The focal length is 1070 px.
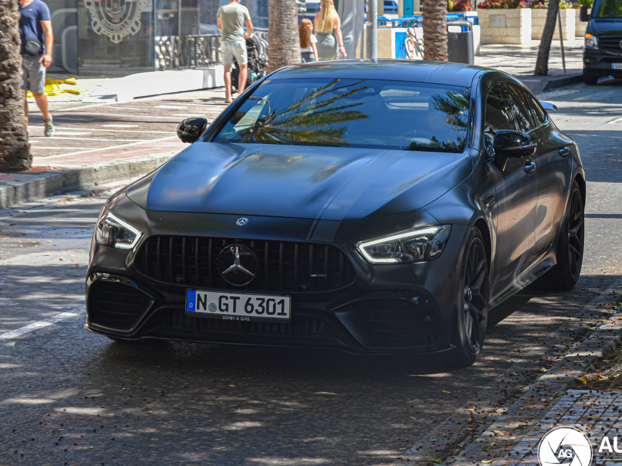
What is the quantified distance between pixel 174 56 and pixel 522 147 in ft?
61.9

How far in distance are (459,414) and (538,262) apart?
217 centimetres

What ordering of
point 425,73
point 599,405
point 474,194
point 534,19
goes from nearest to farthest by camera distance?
point 599,405
point 474,194
point 425,73
point 534,19

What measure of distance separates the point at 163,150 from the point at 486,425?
31.2ft

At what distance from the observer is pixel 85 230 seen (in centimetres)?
929

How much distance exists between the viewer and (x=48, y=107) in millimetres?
18155

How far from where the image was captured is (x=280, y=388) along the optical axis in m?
5.11

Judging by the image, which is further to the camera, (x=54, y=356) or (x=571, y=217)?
(x=571, y=217)

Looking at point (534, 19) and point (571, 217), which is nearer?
point (571, 217)

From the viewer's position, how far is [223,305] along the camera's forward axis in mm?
4983

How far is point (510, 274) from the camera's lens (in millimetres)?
6107

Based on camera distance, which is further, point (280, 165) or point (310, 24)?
point (310, 24)

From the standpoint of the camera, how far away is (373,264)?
16.1 ft

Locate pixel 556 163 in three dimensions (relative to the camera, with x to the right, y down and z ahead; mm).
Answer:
(1605, -454, 6978)

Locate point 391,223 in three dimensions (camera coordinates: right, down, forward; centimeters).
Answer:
(38, -5, 499)

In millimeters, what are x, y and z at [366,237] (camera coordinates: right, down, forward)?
(254, 19, 4925)

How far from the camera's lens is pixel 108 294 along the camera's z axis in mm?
5298

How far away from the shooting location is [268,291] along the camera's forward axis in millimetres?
4926

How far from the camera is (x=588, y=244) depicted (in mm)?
8944

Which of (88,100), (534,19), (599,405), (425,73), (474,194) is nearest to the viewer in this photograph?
(599,405)

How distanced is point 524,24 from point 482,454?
45868 millimetres

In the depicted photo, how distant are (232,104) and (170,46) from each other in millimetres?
17933

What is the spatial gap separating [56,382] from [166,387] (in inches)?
21.4
